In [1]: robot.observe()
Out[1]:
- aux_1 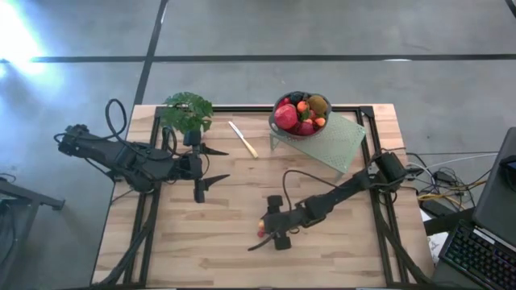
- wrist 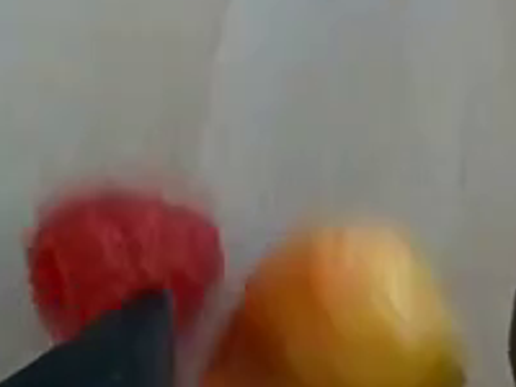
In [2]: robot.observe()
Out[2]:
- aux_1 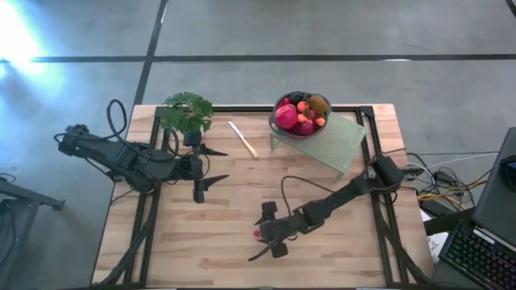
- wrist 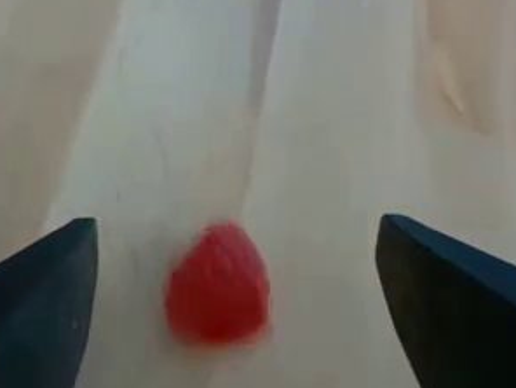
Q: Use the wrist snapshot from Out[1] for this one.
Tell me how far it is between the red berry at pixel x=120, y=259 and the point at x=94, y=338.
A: 2.0 cm
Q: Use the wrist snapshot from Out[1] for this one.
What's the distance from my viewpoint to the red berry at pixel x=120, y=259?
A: 10.9 cm
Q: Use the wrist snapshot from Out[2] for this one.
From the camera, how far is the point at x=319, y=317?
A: 13.9 cm
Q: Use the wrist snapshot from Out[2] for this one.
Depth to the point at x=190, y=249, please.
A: 13.7 cm
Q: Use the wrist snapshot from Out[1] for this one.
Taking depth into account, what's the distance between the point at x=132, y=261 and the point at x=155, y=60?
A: 4.4 cm
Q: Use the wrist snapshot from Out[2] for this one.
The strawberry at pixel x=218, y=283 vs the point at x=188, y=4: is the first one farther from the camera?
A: nope
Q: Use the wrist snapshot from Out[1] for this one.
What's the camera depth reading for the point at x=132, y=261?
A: 10.9 cm
